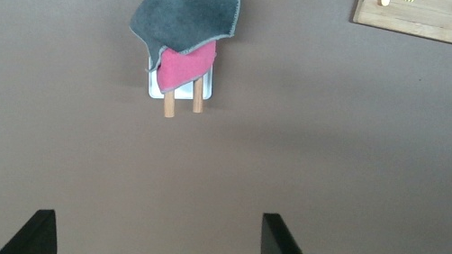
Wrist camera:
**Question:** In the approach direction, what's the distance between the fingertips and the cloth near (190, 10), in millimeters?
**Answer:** 293 millimeters.

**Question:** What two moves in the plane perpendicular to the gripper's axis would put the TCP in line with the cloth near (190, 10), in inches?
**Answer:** Right: 0.8 inches, up: 5.9 inches.

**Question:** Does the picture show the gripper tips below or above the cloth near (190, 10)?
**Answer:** Below.

